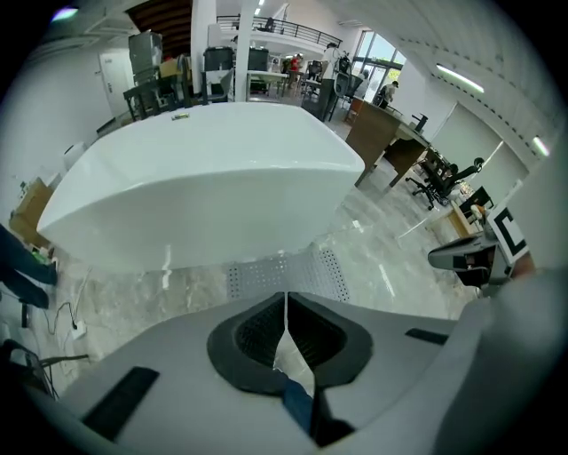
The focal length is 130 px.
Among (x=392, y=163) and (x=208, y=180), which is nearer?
(x=208, y=180)

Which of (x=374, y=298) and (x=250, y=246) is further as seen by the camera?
(x=374, y=298)

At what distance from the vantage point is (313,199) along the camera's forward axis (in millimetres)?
402

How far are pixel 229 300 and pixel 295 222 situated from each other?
1.643ft

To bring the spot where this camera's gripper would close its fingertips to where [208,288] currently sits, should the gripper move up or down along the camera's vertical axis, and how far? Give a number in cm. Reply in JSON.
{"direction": "down", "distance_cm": 26.3}

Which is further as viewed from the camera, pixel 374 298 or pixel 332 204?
pixel 374 298

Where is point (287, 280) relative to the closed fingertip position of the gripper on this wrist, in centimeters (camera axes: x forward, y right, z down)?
(58.3, 0.9, 23.7)

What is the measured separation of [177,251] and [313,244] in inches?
28.68

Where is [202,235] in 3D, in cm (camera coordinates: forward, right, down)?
(41.2, -27.7, 3.2)

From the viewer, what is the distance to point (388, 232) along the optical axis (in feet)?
3.387

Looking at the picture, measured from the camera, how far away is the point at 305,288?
68.4cm

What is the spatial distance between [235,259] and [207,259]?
0.494 feet

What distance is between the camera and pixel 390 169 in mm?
1747

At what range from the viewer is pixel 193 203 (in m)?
0.283

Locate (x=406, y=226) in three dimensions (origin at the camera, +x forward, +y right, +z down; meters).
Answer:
(1.138, 1.283, -0.004)

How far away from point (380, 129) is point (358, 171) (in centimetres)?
102.1

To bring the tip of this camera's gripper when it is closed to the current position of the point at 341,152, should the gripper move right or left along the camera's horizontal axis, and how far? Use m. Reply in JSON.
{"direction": "right", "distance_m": 0.176}

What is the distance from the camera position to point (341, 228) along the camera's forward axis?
94.9cm

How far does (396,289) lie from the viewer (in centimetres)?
75.6

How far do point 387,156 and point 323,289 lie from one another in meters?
1.875

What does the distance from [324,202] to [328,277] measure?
1.655 feet

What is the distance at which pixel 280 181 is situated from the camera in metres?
0.303

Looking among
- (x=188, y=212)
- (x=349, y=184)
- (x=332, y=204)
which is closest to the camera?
(x=188, y=212)

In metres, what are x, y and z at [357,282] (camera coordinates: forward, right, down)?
(0.749, 0.455, 0.350)

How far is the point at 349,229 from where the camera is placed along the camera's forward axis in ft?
3.151

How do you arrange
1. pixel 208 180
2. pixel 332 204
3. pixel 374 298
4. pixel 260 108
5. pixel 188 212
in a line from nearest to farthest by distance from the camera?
pixel 208 180 < pixel 188 212 < pixel 332 204 < pixel 260 108 < pixel 374 298

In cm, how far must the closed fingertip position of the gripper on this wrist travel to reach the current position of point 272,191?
26.1
